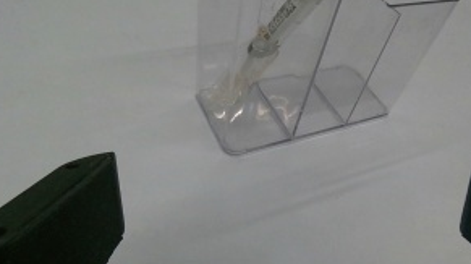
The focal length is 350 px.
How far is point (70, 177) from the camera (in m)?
0.074
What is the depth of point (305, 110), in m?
0.198
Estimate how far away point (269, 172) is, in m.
0.199
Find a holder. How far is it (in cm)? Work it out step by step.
Location: (332, 83)
Edges: (198, 60), (420, 60)
Apparent size = 420 - 198 = 222 px
Physical size: about 12.9 cm
Depth = focal length * physical size / apparent size = 350 * 12.9 / 222 = 20.3 cm
